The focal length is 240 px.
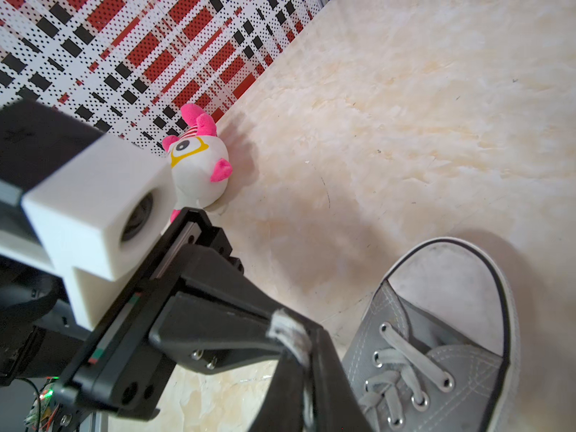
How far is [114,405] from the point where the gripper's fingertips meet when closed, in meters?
0.081

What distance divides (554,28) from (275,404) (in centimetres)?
38.7

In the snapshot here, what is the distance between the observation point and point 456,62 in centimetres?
27.1

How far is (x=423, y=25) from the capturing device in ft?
1.096

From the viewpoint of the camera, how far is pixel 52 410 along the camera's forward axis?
35.9cm

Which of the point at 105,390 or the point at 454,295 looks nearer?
the point at 105,390

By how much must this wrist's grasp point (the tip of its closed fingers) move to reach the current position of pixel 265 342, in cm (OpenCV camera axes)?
(-1.8, 0.8, 2.5)

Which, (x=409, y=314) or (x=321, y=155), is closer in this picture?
(x=409, y=314)

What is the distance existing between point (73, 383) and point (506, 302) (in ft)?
0.708

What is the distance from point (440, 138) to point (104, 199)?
276mm

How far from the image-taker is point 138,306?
12.1 centimetres

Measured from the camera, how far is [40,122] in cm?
7.2

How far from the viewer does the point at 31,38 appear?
0.435 metres

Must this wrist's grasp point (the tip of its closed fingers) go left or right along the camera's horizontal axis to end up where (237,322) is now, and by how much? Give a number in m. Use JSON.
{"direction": "left", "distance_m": 0.032}

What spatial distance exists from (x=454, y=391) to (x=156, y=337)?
0.153 metres

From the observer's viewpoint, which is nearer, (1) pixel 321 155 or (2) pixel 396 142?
(2) pixel 396 142

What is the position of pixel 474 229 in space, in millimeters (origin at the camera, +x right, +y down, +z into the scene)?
(150, 10, 183)

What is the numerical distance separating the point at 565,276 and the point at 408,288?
0.327 feet

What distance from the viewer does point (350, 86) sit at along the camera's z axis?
358mm

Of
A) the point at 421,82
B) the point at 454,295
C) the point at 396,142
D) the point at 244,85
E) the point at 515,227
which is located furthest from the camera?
the point at 244,85

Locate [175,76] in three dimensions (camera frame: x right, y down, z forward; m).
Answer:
(-0.247, -0.288, 0.552)

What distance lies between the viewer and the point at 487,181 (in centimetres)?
19.4

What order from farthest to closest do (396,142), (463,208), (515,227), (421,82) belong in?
(421,82)
(396,142)
(463,208)
(515,227)

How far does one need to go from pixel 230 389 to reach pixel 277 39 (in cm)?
67.5

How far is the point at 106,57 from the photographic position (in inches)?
19.13

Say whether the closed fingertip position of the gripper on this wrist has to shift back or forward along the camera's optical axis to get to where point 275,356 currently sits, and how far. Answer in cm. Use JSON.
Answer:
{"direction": "forward", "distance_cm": 3.9}

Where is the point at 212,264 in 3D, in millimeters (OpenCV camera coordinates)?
(-41, 25, 137)
